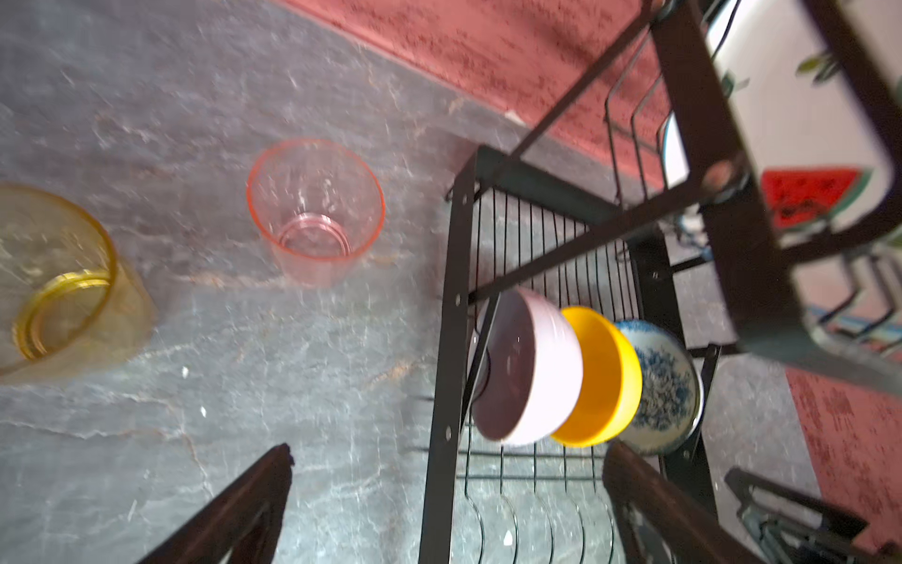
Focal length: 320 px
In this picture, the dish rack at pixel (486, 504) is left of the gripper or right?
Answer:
Confirmed: right.
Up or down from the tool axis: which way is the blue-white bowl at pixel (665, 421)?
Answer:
Shift down.
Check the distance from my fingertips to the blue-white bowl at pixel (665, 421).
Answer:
Distance is 29.8 centimeters.
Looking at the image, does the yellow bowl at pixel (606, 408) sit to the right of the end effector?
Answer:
yes
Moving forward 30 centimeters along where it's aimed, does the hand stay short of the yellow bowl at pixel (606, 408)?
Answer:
no
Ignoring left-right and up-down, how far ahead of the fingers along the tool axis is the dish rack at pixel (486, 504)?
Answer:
Roughly 10.7 centimeters ahead of the tips.
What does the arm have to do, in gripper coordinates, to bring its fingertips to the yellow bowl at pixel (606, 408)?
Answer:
It's 12.2 centimeters right, 10.0 centimeters down and 11.1 centimeters forward.
